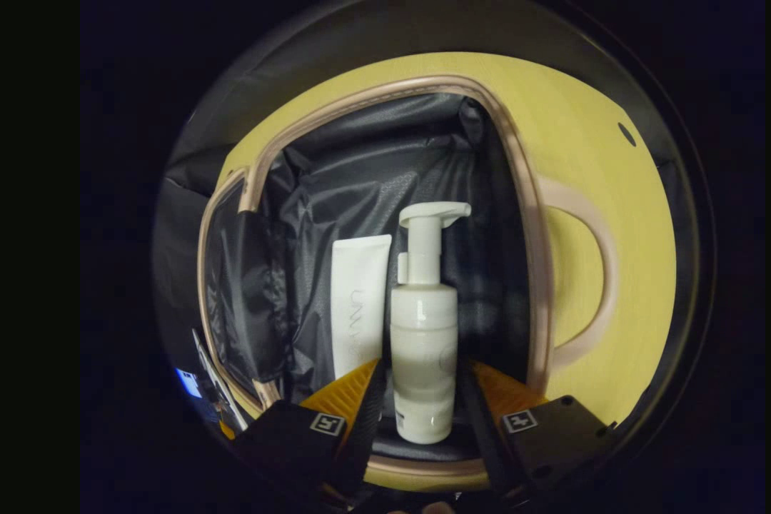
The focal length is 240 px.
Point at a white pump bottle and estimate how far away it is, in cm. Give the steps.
Location: (423, 343)
Edges: (389, 318), (457, 324)
Apparent size = √((457 − 389)² + (324 − 318)²) = 68 px
Physical size ≈ 3.5 cm
Depth = focal length × physical size ÷ apparent size = 240 × 3.5 ÷ 68 = 12.4 cm
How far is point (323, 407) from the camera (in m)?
0.08
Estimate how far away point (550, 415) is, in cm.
6.4
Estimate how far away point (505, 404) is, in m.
0.08
